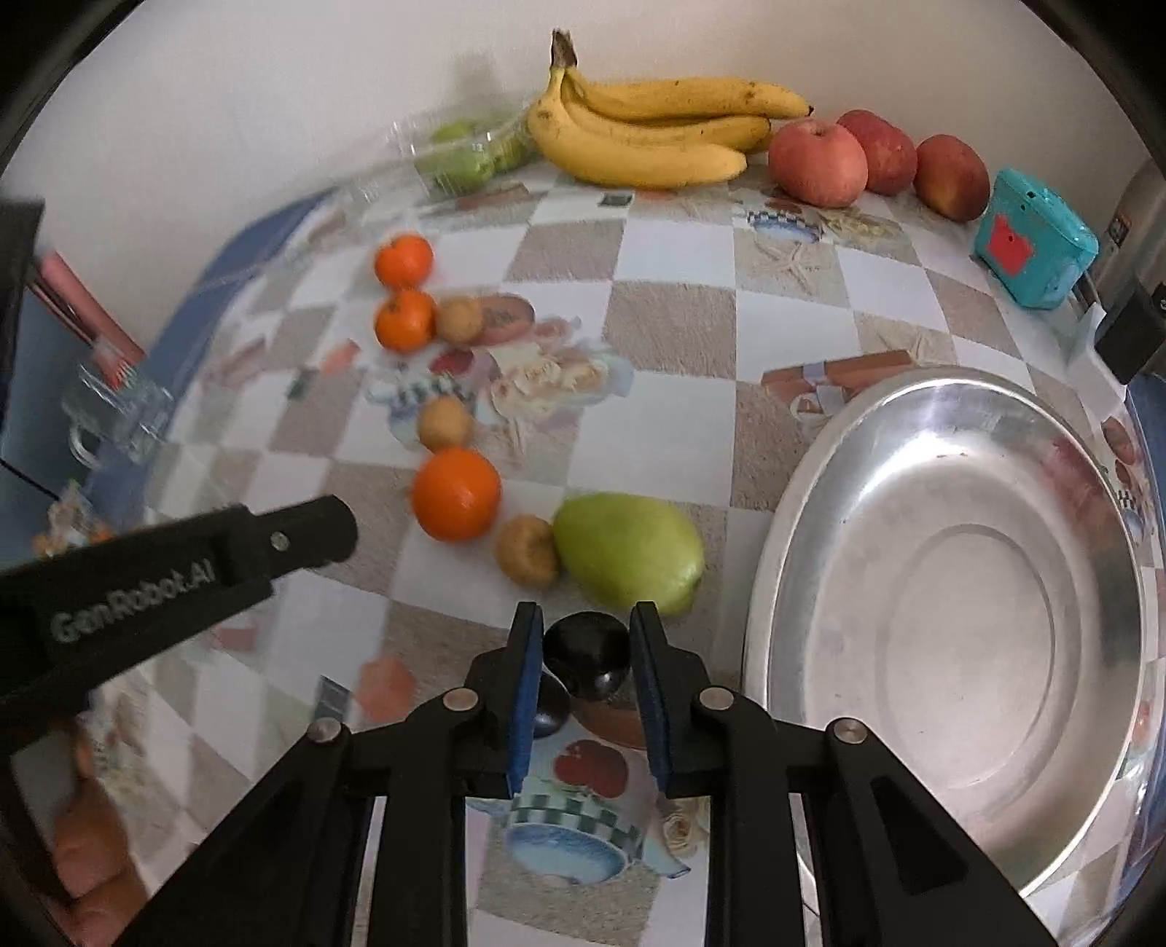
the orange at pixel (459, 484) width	3 centimeters
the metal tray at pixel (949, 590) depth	14 centimeters
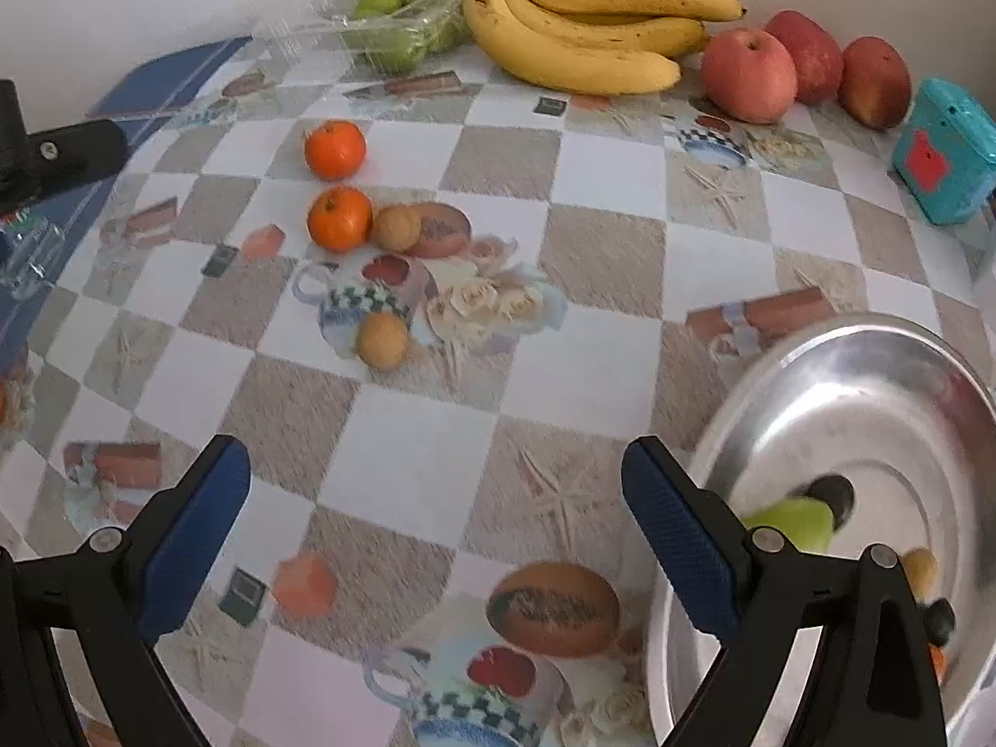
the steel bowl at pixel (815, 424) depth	16 centimeters
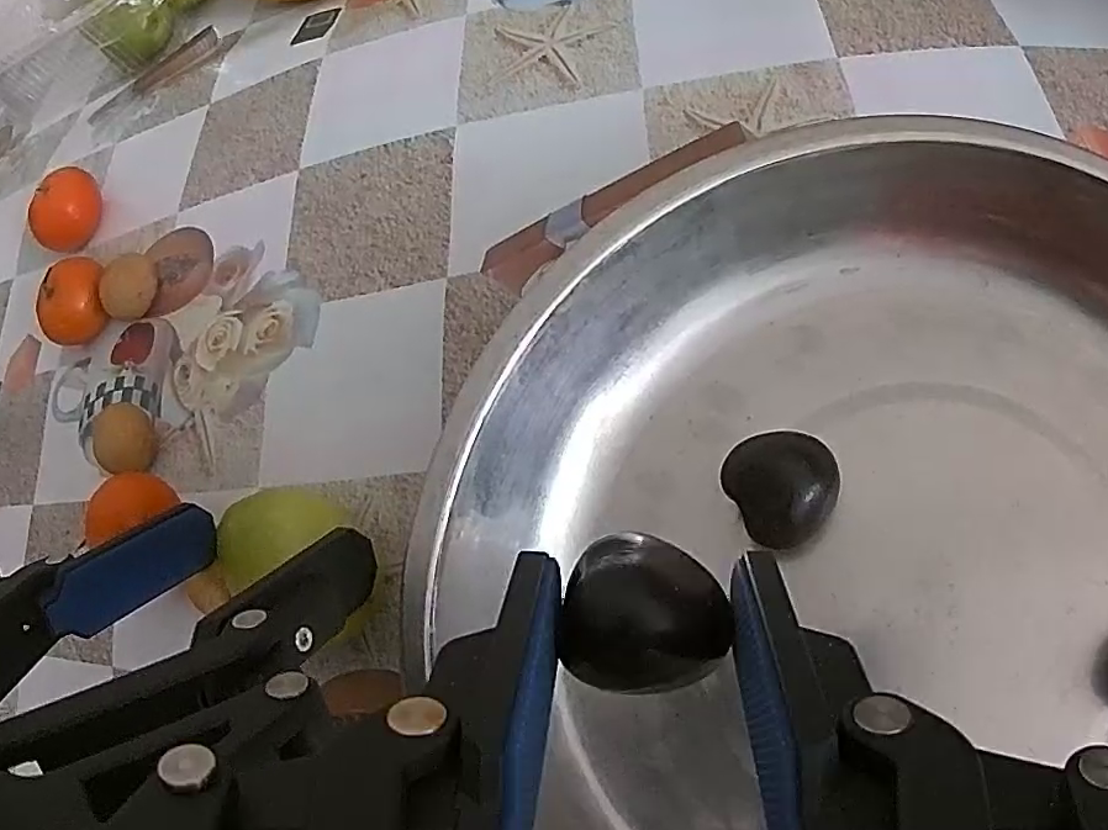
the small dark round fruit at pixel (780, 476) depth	17 centimeters
